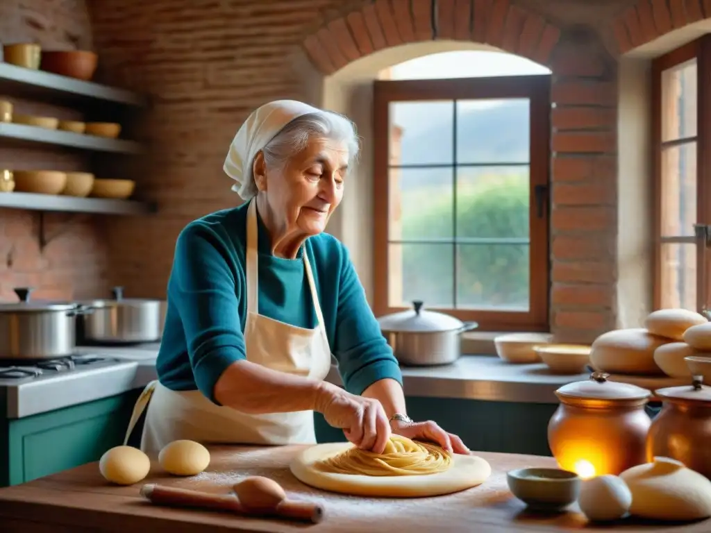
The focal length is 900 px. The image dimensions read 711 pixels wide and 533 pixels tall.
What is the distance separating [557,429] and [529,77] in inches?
87.5

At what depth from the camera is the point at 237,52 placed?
3.77 meters

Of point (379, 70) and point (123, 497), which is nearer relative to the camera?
point (123, 497)

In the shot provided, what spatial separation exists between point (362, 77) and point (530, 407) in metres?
1.66

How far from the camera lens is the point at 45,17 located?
3.71 meters

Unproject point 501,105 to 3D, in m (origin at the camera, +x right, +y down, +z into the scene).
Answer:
(0.60, -0.66, 3.70)

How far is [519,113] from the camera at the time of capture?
12.1 feet

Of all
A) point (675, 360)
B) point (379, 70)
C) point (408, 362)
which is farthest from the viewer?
point (379, 70)

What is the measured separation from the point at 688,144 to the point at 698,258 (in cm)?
42

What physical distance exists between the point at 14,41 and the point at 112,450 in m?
2.33

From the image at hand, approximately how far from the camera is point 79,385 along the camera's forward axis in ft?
9.16

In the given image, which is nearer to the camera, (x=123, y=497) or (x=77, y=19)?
(x=123, y=497)

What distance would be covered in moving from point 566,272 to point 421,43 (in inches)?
41.3

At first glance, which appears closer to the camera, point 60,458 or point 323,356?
point 323,356

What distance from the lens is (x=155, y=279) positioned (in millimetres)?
3977

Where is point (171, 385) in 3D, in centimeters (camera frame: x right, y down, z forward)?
(-45, 29, 220)

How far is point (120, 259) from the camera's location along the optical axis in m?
4.04

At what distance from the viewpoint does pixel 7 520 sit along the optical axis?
1604 mm

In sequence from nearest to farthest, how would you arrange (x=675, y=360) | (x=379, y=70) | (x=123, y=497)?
(x=123, y=497), (x=675, y=360), (x=379, y=70)

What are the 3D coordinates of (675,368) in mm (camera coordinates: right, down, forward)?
(886, 283, 2490)

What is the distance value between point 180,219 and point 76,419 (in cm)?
127

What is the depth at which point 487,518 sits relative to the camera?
58.2 inches

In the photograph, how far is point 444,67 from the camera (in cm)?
391
